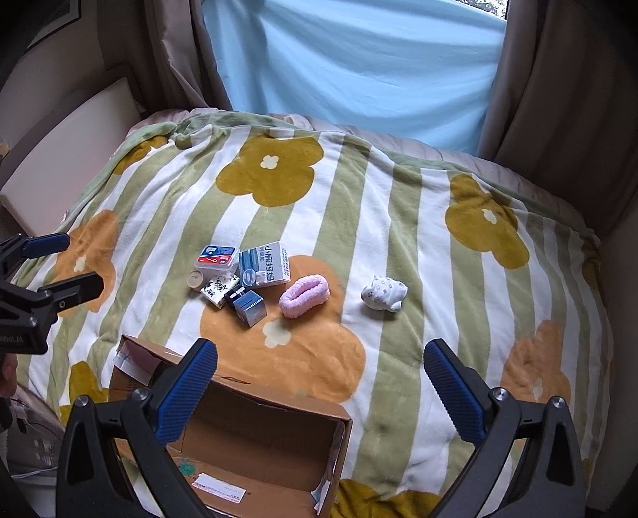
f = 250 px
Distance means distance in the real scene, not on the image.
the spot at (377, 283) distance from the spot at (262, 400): 22.5 centimeters.
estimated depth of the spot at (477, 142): 66.1 centimeters.
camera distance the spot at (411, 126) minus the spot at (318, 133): 17.1 centimeters.
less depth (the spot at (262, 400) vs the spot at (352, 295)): The spot at (262, 400).
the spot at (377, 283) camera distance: 35.2 centimeters.
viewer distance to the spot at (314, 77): 69.0 centimeters.
